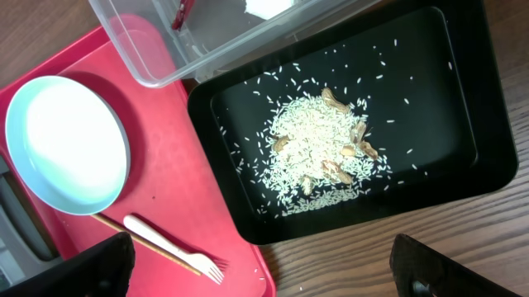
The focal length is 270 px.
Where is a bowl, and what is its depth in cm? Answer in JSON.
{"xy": [69, 148], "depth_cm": 36.2}
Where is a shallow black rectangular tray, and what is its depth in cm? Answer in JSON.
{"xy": [450, 124], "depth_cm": 26.3}
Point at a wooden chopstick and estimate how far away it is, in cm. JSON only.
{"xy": [97, 217], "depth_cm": 37.5}
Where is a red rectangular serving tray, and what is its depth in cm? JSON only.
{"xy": [171, 195], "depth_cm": 34.8}
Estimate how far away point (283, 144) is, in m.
0.30
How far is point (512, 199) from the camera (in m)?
0.27
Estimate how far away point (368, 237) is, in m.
0.31
